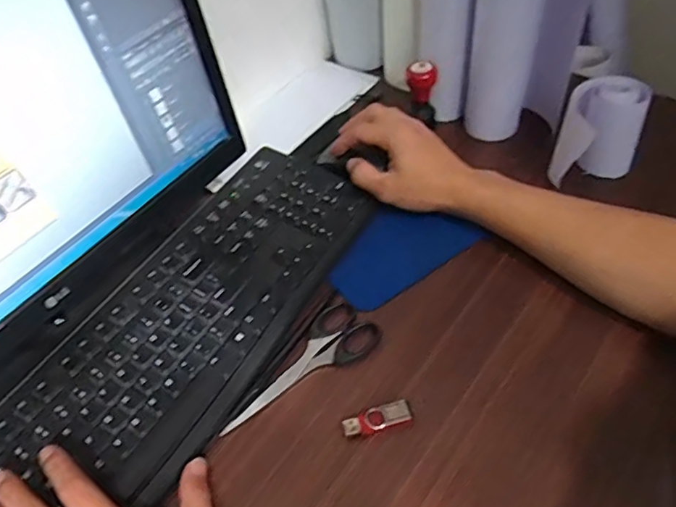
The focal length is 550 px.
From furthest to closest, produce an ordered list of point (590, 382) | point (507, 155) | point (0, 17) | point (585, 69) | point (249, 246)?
point (585, 69), point (507, 155), point (249, 246), point (590, 382), point (0, 17)

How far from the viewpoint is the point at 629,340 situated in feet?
1.567

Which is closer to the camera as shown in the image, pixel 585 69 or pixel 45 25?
pixel 45 25

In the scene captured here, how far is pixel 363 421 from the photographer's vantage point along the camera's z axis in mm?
416

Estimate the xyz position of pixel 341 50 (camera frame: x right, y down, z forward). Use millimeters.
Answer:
(5, -270, 765)

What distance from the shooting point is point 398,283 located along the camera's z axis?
51.4 cm

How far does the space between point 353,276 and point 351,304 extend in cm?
2.9

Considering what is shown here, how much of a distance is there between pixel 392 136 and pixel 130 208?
251mm

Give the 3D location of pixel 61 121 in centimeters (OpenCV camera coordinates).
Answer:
(-20.6, -9.8, 42.1)

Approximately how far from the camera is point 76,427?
16.21 inches

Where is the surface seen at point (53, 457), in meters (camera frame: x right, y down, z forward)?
(-0.195, 0.140, 0.370)

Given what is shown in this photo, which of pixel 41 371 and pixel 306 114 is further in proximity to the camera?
pixel 306 114

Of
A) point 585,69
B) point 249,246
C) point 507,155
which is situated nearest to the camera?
point 249,246

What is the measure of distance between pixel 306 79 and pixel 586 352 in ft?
1.608

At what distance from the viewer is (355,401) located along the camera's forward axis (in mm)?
431

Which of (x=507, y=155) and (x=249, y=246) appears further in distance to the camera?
(x=507, y=155)

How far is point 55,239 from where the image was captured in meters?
0.432

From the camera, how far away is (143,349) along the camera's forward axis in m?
0.455

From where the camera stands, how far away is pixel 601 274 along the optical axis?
0.461m

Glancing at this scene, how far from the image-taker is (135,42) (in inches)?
16.32

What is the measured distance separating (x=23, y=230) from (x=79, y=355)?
0.360 ft

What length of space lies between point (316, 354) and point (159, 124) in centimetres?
22.6

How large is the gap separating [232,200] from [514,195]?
0.899 ft
